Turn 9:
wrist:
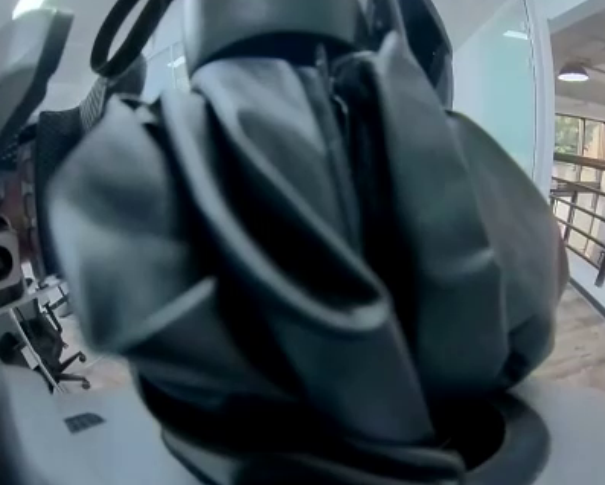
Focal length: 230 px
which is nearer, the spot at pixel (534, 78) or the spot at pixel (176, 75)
The spot at pixel (534, 78).
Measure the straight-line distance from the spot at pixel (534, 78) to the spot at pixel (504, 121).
0.58 m.
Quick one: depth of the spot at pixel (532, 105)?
1.10 m.
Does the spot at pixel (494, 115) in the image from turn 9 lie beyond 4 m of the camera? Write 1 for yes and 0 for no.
0
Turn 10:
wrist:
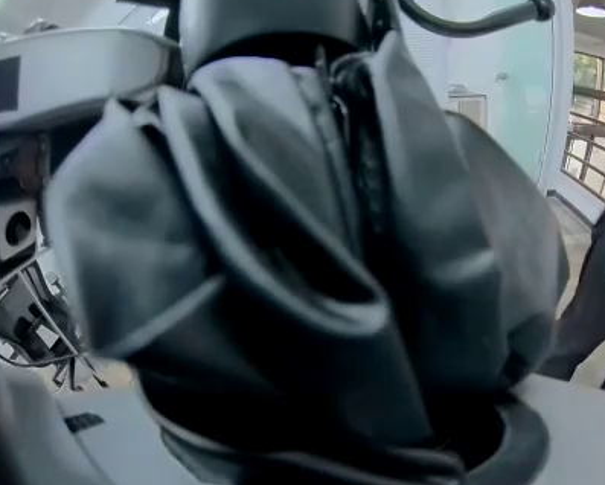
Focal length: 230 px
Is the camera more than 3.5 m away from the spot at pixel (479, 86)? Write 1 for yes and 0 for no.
0
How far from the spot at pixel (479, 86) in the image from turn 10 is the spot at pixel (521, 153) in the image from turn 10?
1.16 m.
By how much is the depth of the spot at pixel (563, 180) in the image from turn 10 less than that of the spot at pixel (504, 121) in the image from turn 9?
0.36 m.
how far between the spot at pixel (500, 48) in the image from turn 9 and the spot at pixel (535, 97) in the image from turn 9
0.68 m.
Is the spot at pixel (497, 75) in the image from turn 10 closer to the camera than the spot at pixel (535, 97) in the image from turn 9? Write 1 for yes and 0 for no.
0
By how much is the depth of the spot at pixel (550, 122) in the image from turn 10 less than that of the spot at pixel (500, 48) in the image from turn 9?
0.21 m.
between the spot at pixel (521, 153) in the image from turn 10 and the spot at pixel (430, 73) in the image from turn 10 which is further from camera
The spot at pixel (521, 153) in the image from turn 10.
